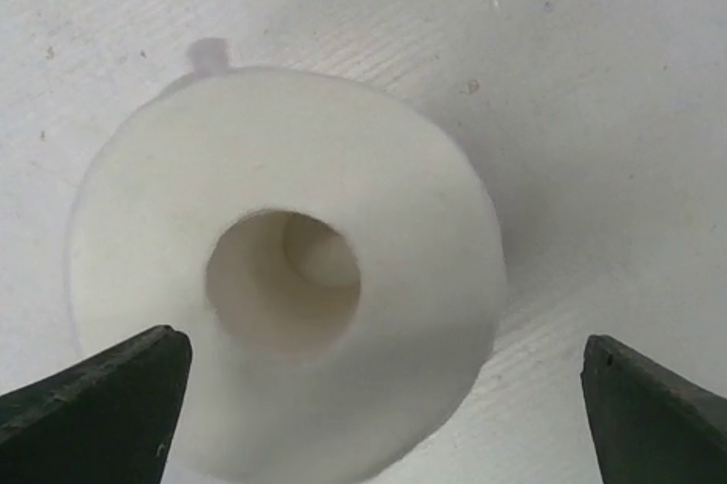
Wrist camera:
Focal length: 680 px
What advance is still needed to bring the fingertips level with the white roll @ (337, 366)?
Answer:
0.008 meters.
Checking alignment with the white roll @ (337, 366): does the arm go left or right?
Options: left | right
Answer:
left
